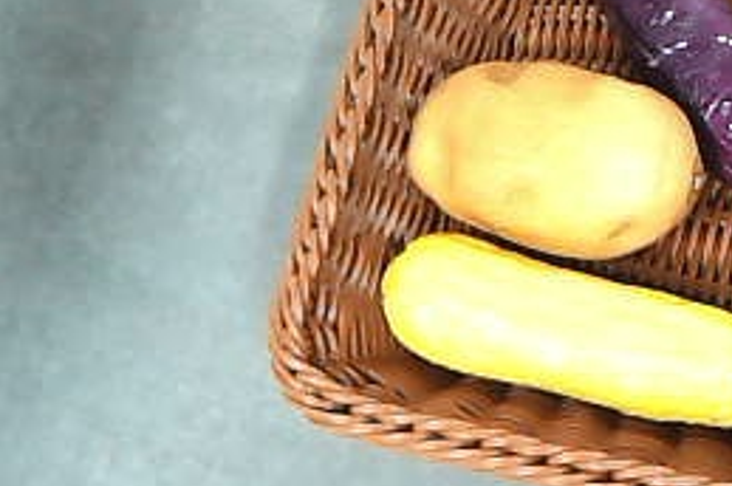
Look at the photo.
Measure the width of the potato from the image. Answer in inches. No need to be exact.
2
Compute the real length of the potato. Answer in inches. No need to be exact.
4
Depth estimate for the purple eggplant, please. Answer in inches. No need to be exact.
16
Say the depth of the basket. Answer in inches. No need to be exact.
16
